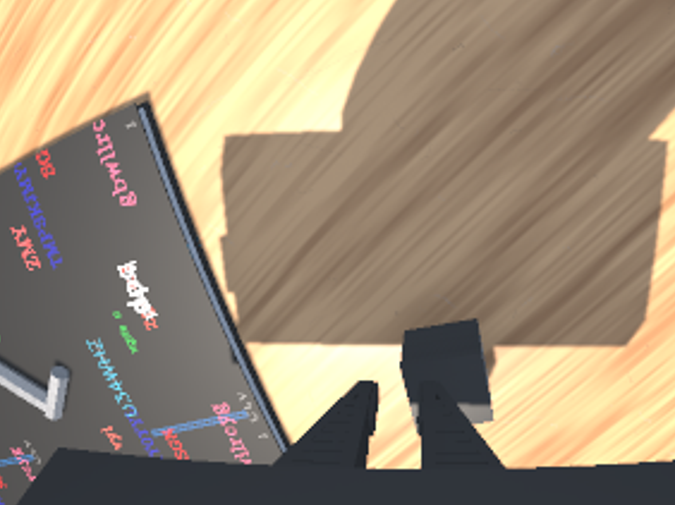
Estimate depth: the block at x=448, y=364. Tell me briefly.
It's roughly 16.0 centimeters from the lens.
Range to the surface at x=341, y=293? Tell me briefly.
About 18.4 centimeters.
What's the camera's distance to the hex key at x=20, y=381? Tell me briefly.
The depth is 20.3 centimeters.
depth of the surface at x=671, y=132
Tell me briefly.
Roughly 15.1 centimeters from the viewpoint.
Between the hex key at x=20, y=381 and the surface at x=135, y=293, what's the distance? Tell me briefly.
About 6.9 centimeters.
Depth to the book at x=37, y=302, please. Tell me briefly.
About 19.5 centimeters.
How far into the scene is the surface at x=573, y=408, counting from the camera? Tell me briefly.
I'd say 18.4 centimeters.
